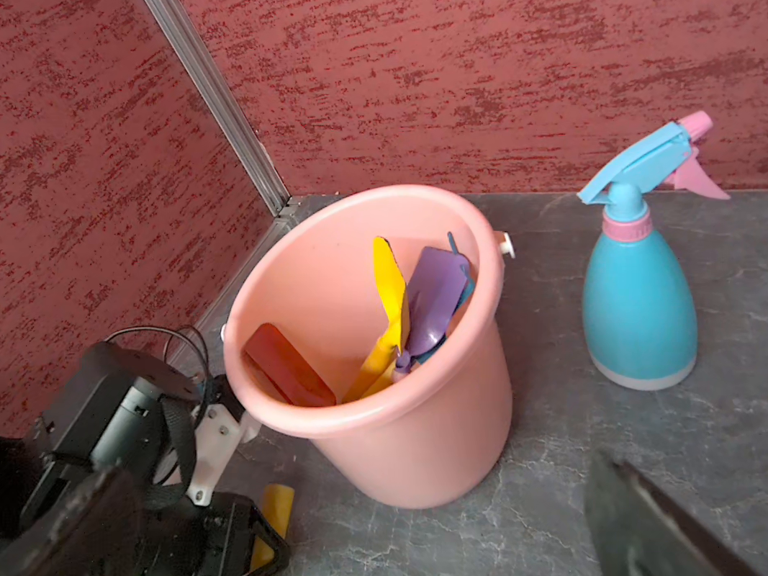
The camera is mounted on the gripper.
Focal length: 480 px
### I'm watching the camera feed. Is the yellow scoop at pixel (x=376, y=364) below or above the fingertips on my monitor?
Above.

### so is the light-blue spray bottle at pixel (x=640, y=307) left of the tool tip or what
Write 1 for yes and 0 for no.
0

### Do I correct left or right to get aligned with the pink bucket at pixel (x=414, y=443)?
Right.

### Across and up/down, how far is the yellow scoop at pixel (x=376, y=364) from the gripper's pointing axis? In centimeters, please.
1.6 centimeters to the right; 21.6 centimeters down.

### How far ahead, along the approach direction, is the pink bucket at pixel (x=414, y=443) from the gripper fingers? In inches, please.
6.2 inches.

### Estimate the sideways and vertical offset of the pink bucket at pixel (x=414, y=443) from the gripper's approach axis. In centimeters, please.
3.7 centimeters to the right; 17.5 centimeters down.

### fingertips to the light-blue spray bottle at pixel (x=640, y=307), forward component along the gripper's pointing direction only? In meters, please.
0.231 meters.

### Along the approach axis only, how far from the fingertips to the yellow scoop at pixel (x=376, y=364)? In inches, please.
10.6 inches.

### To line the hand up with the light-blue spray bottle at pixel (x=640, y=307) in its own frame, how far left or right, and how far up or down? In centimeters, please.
20.8 centimeters to the right; 12.8 centimeters down.

